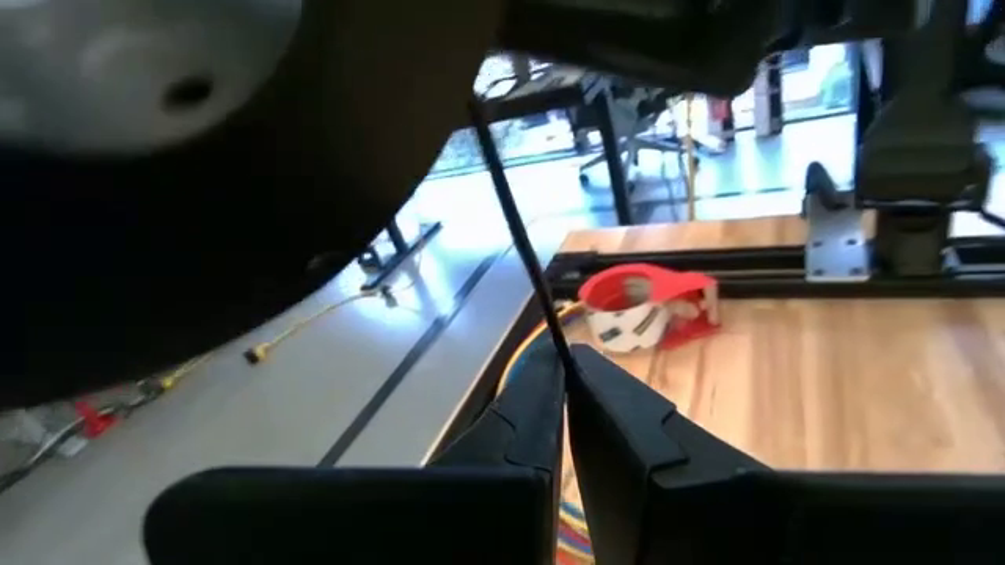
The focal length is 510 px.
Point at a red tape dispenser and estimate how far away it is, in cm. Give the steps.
Pixel: (650, 303)
Edges: (587, 312), (717, 298)
Size in the image = sqrt((717 - 587)^2 + (312 - 298)^2) = 131 px
Real size: about 12.3 cm
Depth = focal length * real size / size in the image = 510 * 12.3 / 131 = 47.9 cm
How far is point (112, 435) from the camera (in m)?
2.29
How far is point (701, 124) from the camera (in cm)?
305.1
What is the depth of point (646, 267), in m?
0.53
